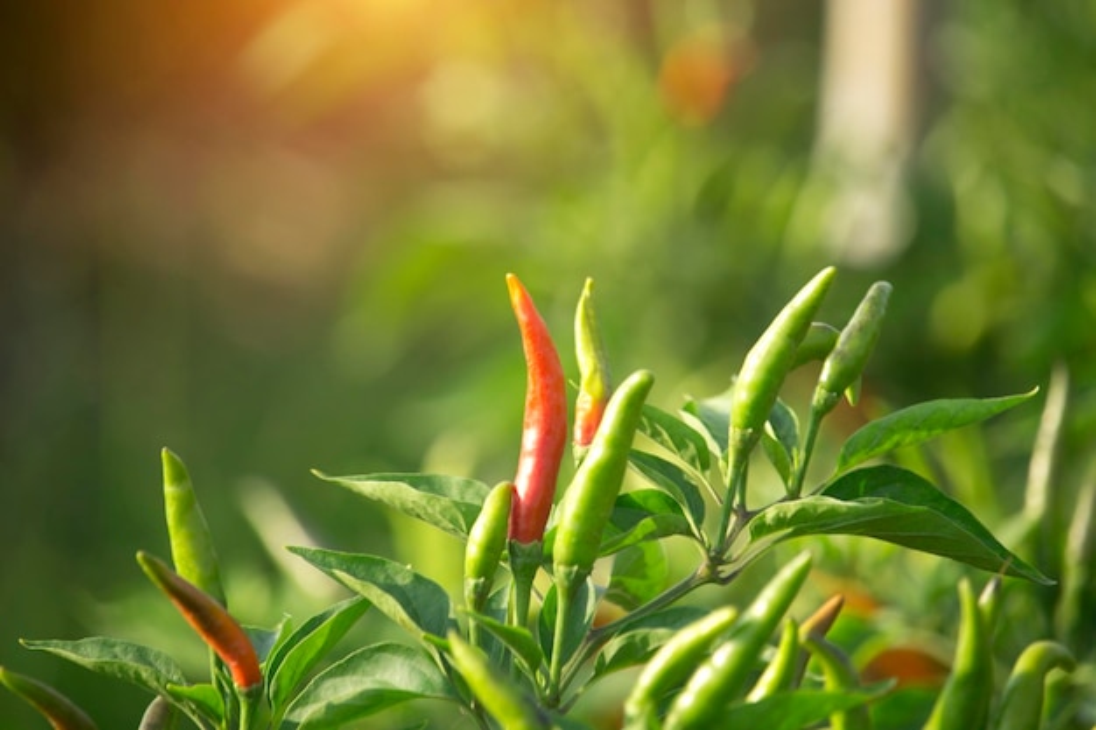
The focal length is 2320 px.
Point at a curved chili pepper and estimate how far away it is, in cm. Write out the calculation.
Pixel: (538, 421)
Edge pixels: (517, 277), (538, 540)
Span in pixels = sqrt((538 - 517)^2 + (540 - 277)^2) = 264 px
Physical span: about 5.1 cm
Distance from the camera = focal length * physical span / span in pixels = 2320 * 5.1 / 264 = 44.8 cm
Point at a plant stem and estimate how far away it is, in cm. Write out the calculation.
Pixel: (732, 496)
Edge pixels: (720, 557), (743, 449)
Span in pixels = sqrt((743 - 720)^2 + (557 - 449)^2) = 110 px
Physical span: about 2.1 cm
Distance from the camera = focal length * physical span / span in pixels = 2320 * 2.1 / 110 = 44.3 cm
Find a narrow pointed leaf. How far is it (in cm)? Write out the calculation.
Pixel: (890, 519)
Edge pixels: (757, 515), (1051, 582)
Span in pixels = sqrt((1051 - 757)^2 + (582 - 515)^2) = 302 px
Physical span: about 5.6 cm
Distance from the camera = focal length * physical span / span in pixels = 2320 * 5.6 / 302 = 43.0 cm
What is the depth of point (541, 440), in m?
0.447
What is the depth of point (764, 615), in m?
0.387
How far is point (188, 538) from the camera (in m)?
0.438
